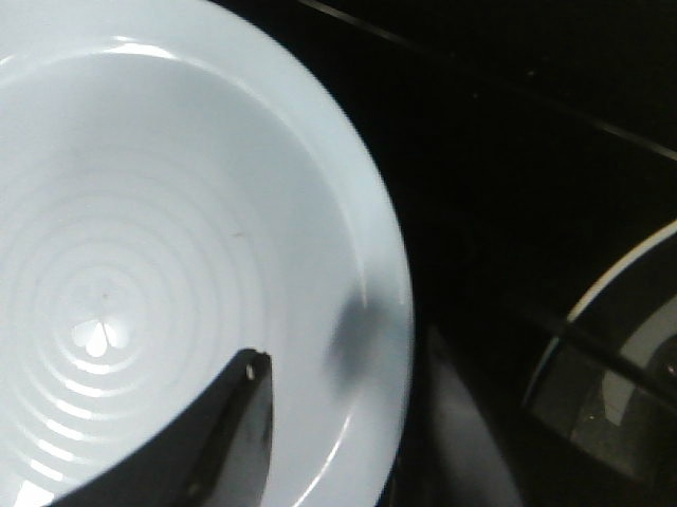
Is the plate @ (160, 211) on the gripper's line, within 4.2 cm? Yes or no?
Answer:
No
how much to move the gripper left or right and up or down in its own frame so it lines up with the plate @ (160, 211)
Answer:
5 cm to the left and 3 cm up
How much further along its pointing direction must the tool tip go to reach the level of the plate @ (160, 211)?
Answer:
4 cm
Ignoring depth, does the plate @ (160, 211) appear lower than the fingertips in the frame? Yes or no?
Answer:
No
